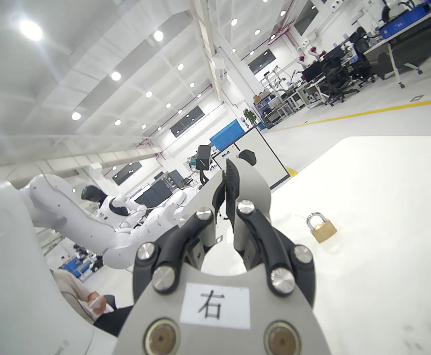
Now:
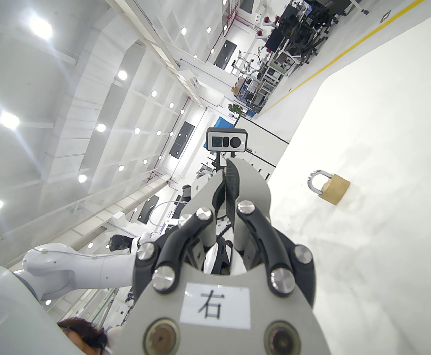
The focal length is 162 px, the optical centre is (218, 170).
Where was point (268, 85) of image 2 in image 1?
[288, 108]
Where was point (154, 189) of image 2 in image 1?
[140, 156]
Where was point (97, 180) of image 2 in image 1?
[89, 124]
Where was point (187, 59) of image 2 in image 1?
[226, 49]
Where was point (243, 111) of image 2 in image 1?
[256, 121]
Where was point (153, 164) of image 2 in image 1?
[149, 132]
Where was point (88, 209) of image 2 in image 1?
[68, 148]
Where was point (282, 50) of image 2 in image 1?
[314, 84]
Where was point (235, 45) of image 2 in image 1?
[274, 58]
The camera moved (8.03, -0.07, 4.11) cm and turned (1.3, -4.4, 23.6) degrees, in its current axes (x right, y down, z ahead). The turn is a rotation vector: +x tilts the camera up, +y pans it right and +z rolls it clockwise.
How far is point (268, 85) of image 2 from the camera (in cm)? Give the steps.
Match in image 1: (288, 108)
Lens distortion: small
Without the rotation = (288, 108) rotated by (-1.3, 4.4, -23.6) degrees = (271, 85)
Parallax in x = 271 - 268 = 3 px, too small to triangulate
Depth ≈ 546.3 cm
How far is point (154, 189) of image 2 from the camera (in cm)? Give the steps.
Match in image 1: (140, 156)
Lens distortion: small
Without the rotation = (140, 156) rotated by (-1.3, 4.4, -23.6) degrees = (156, 189)
Parallax in x = 156 - 154 = 2 px, too small to triangulate
Depth ≈ 608.8 cm
